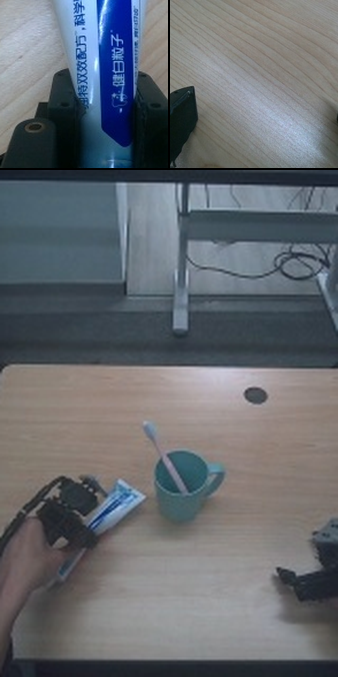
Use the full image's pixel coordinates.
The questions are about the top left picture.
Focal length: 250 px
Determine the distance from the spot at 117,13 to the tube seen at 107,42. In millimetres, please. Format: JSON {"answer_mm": 10}
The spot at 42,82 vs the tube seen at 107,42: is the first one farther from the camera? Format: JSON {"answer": true}
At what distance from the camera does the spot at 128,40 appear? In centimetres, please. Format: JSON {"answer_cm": 8}
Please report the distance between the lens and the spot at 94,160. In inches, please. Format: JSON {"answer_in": 3}
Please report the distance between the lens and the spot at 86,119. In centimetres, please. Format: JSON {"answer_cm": 9}
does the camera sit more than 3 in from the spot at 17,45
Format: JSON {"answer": true}
